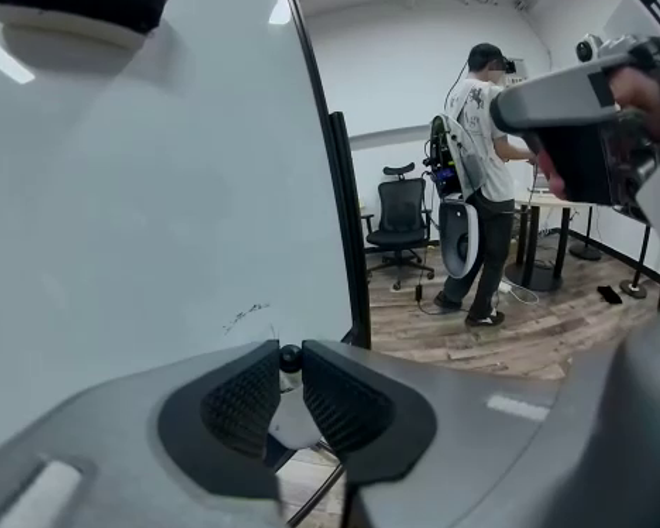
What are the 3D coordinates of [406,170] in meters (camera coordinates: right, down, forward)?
(0.874, -1.008, 2.202)

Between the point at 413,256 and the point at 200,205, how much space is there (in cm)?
234.2

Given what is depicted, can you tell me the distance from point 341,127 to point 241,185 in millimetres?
174

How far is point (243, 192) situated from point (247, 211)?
16 millimetres

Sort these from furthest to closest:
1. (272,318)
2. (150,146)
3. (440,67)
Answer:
(440,67)
(272,318)
(150,146)

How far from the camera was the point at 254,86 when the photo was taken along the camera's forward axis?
0.148m

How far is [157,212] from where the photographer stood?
0.342 feet

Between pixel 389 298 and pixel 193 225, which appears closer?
pixel 193 225

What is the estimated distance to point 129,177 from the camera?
0.281 feet

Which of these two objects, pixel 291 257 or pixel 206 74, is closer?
pixel 206 74

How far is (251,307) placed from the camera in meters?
0.178

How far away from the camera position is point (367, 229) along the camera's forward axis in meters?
2.270

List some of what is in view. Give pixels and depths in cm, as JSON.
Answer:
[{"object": "marker", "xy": [291, 357], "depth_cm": 10.3}]

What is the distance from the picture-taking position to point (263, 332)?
19.0 cm

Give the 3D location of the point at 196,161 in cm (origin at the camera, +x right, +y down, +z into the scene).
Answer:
(-9.3, -7.2, 12.1)

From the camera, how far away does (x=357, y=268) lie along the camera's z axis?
32.1 centimetres

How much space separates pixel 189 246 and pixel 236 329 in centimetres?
8.0

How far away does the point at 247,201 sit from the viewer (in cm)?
16.2
